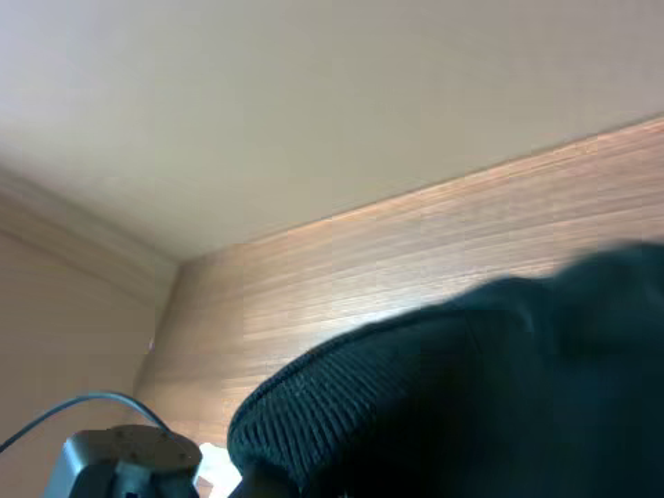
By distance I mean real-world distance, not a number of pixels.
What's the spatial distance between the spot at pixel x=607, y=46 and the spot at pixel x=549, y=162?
About 5.5 inches apart.
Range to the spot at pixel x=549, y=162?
The spot at pixel x=549, y=162 sits about 19.3 inches away.
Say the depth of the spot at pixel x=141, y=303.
Approximately 37.1 inches.
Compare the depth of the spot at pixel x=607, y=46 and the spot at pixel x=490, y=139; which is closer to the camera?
Closer: the spot at pixel x=607, y=46
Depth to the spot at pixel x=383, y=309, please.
It's roughly 21.7 inches from the lens.
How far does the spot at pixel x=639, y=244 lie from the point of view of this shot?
Looks like 15.3 inches.
